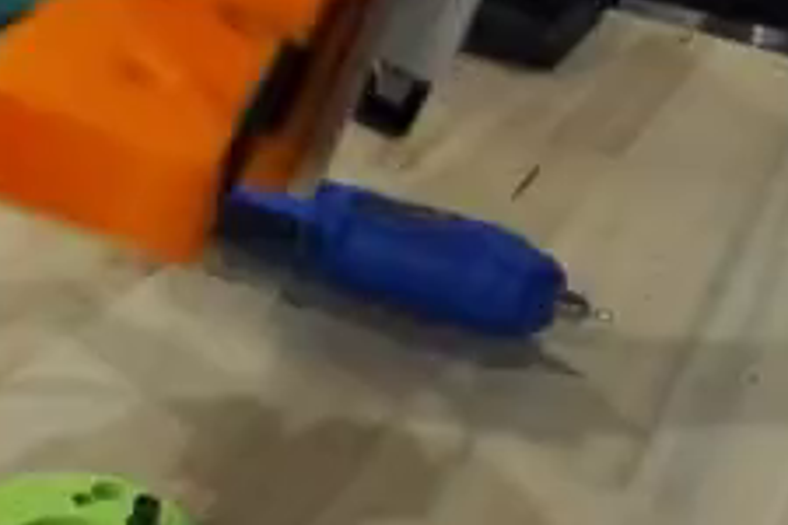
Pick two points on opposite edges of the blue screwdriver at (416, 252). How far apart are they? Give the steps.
Actual span ≈ 4.3 cm
Opposite edges: (402, 308), (428, 211)
Span in pixels = √((428 − 402)² + (308 − 211)²) = 100 px
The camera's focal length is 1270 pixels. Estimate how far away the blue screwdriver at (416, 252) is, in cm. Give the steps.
Depth = focal length × actual span ÷ span in pixels = 1270 × 4.3 ÷ 100 = 54.6 cm
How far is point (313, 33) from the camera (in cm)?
24.8
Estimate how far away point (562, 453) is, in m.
0.49
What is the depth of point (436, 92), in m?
0.78
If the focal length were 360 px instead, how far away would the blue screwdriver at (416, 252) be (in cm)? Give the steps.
Depth = focal length × actual span ÷ span in pixels = 360 × 4.3 ÷ 100 = 15.5 cm
